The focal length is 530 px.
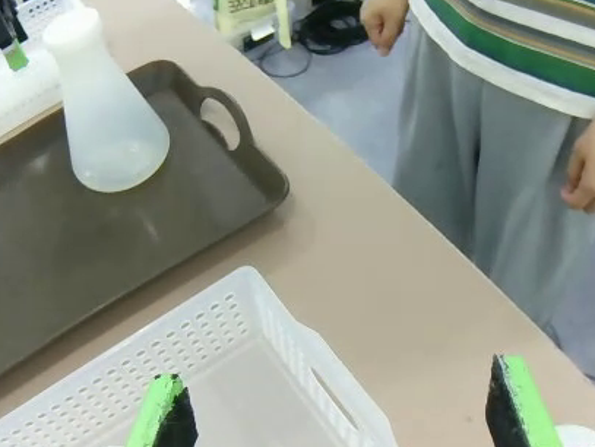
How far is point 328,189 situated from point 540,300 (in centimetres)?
42.9

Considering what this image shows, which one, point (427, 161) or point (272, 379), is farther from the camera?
point (427, 161)

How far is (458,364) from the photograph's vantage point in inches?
14.86

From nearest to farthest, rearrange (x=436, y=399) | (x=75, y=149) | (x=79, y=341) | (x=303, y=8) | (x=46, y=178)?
(x=436, y=399) → (x=79, y=341) → (x=75, y=149) → (x=46, y=178) → (x=303, y=8)

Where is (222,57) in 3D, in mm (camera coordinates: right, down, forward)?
(-95, -208, 641)

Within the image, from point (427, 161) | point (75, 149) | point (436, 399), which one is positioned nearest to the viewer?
point (436, 399)

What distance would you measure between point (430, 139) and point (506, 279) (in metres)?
0.23

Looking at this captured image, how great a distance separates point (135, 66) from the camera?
2.140 ft

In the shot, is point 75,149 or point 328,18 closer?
point 75,149

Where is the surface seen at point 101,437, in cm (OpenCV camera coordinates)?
(-15.2, 16.0, 36.3)

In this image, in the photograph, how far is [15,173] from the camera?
551mm

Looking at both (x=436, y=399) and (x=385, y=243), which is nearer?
(x=436, y=399)

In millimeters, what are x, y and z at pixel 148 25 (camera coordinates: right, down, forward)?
(-218, -287, 714)

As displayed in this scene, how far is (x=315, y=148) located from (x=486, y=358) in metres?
0.27

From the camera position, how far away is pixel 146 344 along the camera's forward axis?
339 millimetres

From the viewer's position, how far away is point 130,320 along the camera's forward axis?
427 millimetres

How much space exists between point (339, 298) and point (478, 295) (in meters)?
0.11

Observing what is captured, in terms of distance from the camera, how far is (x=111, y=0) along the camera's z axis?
30.99 inches

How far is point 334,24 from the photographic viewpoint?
214.4cm

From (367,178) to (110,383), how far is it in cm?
29.4

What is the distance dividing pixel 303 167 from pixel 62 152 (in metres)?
0.28

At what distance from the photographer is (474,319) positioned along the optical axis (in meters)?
0.40

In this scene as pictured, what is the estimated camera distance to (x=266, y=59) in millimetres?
2075
